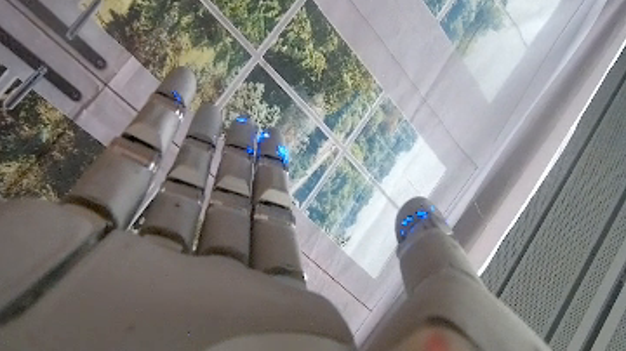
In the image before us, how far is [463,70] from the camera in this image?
2.385 ft

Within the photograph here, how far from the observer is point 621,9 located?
2.999 ft

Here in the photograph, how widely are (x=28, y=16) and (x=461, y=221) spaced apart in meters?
0.750

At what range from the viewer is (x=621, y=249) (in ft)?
4.419

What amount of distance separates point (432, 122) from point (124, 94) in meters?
0.509

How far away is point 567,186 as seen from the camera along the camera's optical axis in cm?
158.4

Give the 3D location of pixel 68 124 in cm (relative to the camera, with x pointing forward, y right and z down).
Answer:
(44.0, -29.2, -5.6)

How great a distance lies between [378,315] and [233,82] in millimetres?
465

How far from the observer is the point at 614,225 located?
1410 millimetres

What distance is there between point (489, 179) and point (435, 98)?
210 mm

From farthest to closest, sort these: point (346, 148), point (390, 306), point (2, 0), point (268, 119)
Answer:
point (390, 306)
point (346, 148)
point (268, 119)
point (2, 0)

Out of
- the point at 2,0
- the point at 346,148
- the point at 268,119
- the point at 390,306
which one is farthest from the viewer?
the point at 390,306

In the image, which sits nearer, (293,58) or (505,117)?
(293,58)

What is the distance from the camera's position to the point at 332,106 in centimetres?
61.5

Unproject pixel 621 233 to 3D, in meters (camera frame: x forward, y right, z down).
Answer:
(1.378, 1.009, 0.176)

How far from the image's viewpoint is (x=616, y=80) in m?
1.752

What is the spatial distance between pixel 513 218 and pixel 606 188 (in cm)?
93.5

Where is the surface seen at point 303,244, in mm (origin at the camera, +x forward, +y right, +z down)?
(627, -18, 101)

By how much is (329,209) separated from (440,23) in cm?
35.5

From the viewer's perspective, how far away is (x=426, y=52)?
0.682 metres

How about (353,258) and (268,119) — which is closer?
(268,119)

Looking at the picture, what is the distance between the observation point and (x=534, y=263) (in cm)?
147.1

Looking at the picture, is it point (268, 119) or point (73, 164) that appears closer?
point (73, 164)
